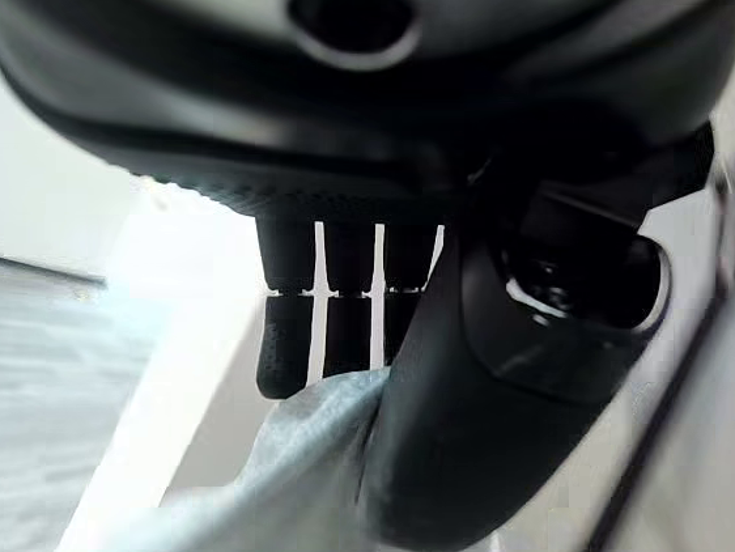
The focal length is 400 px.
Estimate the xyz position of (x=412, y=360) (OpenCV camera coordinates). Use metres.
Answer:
(0.009, 0.017, 0.077)

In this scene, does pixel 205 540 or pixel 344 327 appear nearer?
pixel 205 540

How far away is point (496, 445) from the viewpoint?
67 millimetres

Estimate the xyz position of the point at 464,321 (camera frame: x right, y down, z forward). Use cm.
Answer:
(1.6, 0.7, 6.2)

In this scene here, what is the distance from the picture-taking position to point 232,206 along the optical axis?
3.35 inches

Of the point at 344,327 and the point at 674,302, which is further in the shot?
the point at 674,302

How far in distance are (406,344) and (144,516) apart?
9.3 cm

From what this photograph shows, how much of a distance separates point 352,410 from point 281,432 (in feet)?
0.069

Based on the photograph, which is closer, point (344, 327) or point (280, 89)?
point (280, 89)

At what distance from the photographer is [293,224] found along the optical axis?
0.123 meters

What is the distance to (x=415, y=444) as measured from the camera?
76 millimetres

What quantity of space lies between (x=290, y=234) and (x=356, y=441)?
0.066 metres

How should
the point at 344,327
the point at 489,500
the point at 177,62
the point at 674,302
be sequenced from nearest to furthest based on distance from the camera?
the point at 177,62 → the point at 489,500 → the point at 344,327 → the point at 674,302

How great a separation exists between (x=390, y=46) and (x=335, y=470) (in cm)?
9.3

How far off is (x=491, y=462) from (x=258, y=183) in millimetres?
64

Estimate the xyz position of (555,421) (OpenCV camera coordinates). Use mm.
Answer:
(31, 24, 62)

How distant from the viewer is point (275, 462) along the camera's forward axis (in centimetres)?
10.1

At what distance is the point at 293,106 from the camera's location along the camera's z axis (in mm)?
55

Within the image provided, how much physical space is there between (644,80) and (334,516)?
4.29 inches

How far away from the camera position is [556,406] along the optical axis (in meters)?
0.060

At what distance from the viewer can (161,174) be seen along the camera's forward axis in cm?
6.8

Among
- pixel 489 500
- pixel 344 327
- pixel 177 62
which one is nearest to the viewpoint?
pixel 177 62

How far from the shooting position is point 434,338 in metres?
0.070
